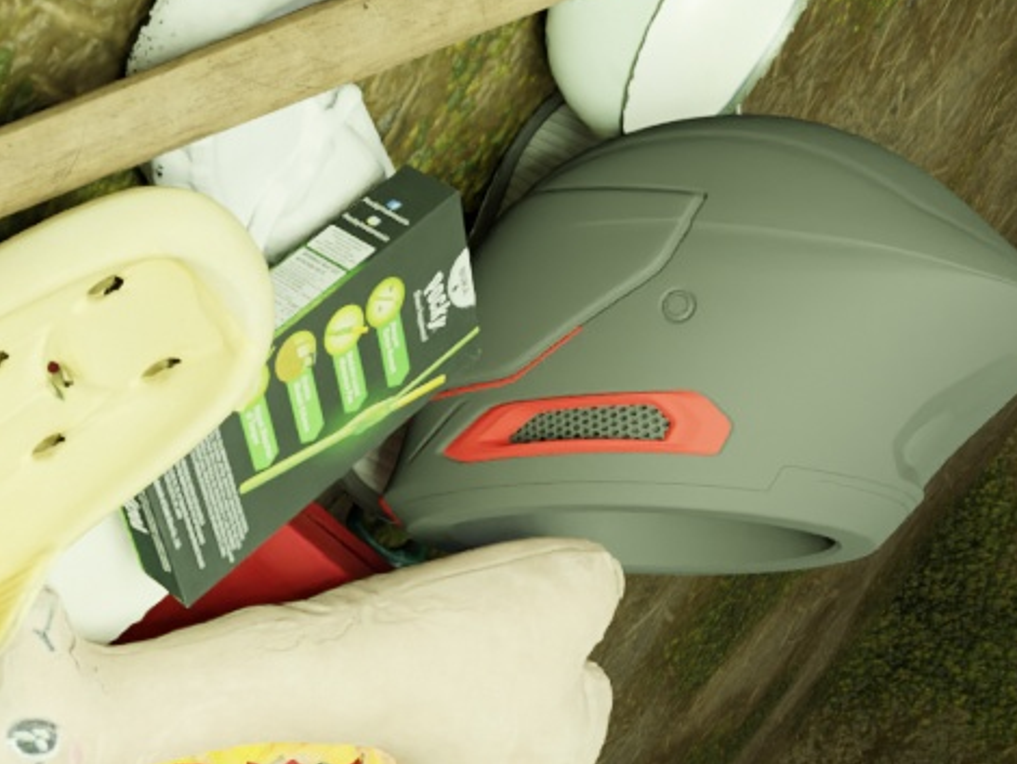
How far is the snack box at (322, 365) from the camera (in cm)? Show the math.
Edge pixels: (462, 212), (133, 544)
Actual span across the line of sight ≈ 15.9 cm
Span in pixels = √((462 − 133)² + (544 − 212)²) = 467 px
Focal length ≈ 1990 px
Distance = focal length × actual span / span in pixels = 1990 × 15.9 / 467 = 67.8 cm
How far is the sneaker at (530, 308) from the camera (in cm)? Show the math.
Edge pixels: (735, 116), (368, 495)
Actual span across the line of sight ≈ 24.9 cm
Span in pixels = √((735 − 368)² + (495 − 116)²) = 528 px
Distance = focal length × actual span / span in pixels = 1990 × 24.9 / 528 = 93.8 cm
